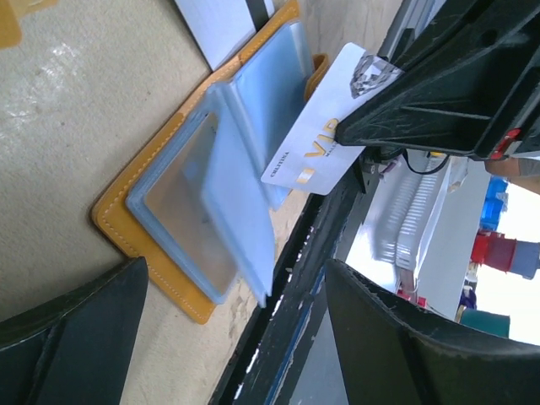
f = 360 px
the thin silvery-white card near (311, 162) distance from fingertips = 0.091 m
